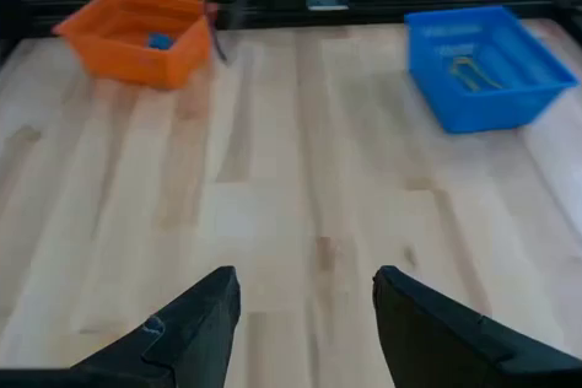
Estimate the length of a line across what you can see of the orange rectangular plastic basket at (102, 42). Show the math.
Actual size ≈ 15.4 cm
Opposite edges: (71, 44), (209, 44)
Apparent size = 209 - 71 = 138 px
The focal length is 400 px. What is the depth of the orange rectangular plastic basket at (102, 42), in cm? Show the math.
Distance = focal length * actual size / apparent size = 400 * 15.4 / 138 = 44.6 cm
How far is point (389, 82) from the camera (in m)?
0.46
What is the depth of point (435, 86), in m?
0.40
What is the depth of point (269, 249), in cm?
32.4
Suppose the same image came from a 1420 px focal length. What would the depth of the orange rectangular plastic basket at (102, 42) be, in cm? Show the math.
Distance = focal length * actual size / apparent size = 1420 * 15.4 / 138 = 158.5 cm
